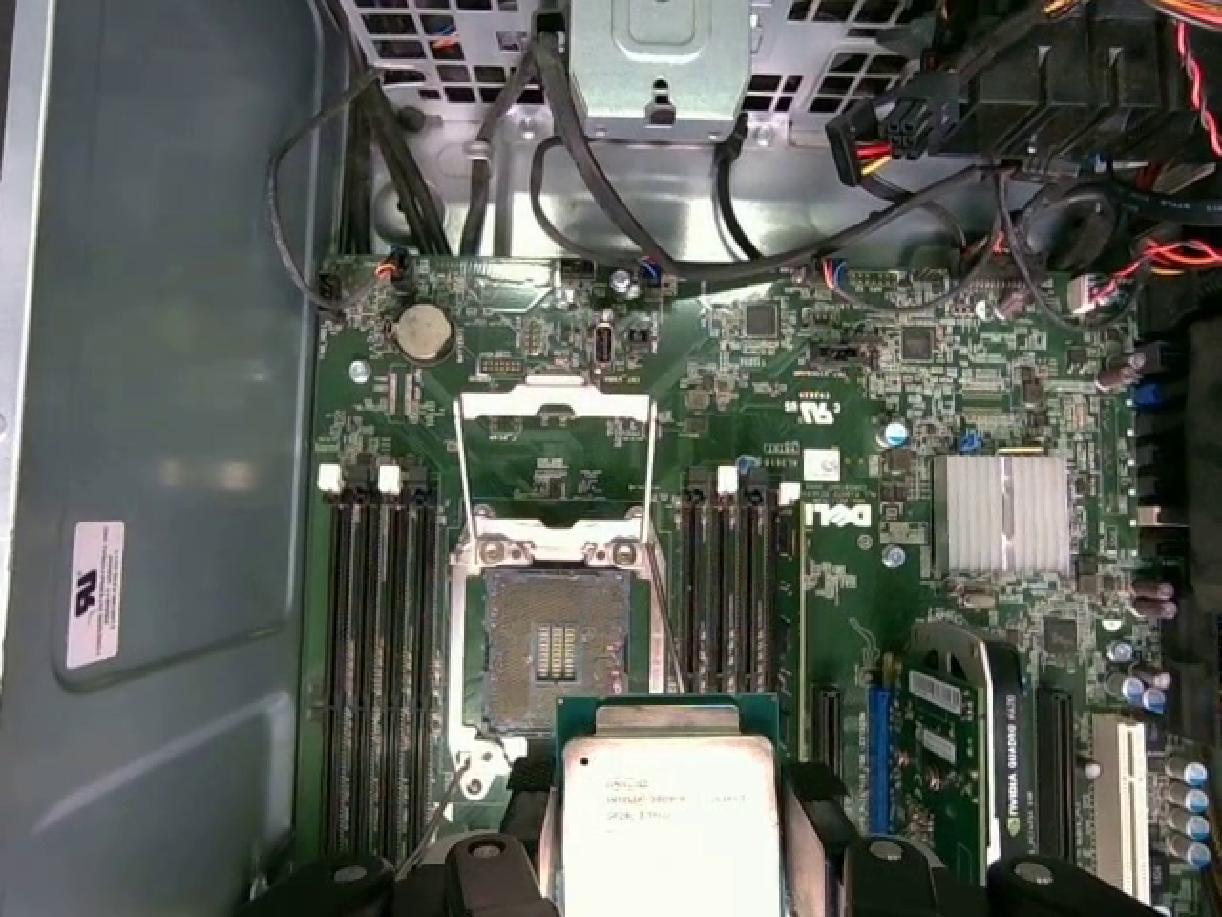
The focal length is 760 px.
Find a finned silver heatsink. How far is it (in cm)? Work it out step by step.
Position in the image: (999, 505)
Edge pixels: (936, 514), (1068, 514)
Size in pixels = 1068 - 936 = 132 px
Actual size: about 4.5 cm
Depth = focal length * actual size / size in pixels = 760 * 4.5 / 132 = 25.9 cm
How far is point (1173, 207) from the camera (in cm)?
20.6
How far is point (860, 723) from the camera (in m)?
0.268
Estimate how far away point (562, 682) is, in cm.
26.4
